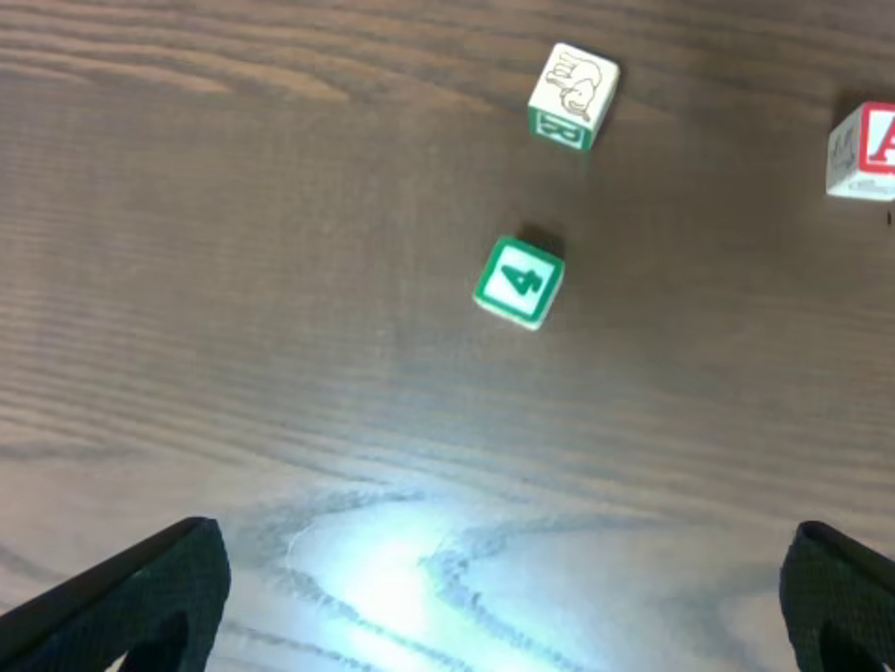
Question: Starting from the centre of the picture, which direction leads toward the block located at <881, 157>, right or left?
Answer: Right.

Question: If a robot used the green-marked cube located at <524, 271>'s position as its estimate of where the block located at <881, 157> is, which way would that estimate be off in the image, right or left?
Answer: Left.

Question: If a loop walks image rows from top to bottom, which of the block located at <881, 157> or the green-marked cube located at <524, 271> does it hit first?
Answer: The block.

